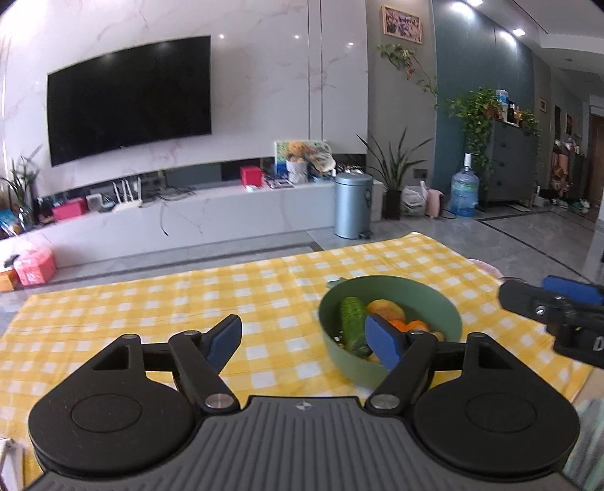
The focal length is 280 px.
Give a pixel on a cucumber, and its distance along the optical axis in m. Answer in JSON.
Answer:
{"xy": [353, 321], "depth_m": 0.329}

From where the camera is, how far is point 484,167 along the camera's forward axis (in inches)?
88.23

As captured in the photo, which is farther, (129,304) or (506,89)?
(506,89)

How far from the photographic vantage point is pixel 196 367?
7.5cm

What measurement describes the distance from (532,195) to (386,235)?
2.61 m

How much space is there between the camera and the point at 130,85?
1282 mm

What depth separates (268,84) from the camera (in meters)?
1.66

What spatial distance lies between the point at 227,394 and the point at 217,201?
1702 mm

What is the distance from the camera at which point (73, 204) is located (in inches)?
56.46

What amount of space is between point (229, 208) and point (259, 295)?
1.28 metres

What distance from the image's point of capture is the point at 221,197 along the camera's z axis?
165.3 cm

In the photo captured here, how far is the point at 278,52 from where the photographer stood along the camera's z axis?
1575 mm

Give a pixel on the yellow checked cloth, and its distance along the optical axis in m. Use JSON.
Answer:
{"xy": [189, 298], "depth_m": 0.504}

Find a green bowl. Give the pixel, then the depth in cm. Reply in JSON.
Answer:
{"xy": [434, 298], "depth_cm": 38.1}

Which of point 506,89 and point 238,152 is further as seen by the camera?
point 506,89

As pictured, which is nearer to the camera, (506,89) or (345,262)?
(345,262)

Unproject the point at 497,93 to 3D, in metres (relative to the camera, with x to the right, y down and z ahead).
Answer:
(2.122, -1.732, 2.149)

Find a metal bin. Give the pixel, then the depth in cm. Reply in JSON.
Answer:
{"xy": [353, 206], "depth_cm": 171.0}

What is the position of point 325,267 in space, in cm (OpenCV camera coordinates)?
(4.9, 3.4, 61.2)

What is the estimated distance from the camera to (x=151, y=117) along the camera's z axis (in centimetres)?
143.3

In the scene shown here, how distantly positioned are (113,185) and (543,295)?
2.10 m
